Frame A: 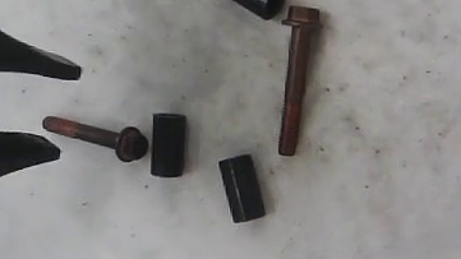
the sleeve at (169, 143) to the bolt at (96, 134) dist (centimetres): 5
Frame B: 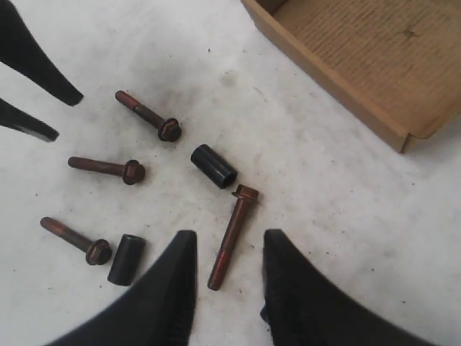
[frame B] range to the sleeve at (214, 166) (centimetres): 25
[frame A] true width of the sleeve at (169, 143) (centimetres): 2
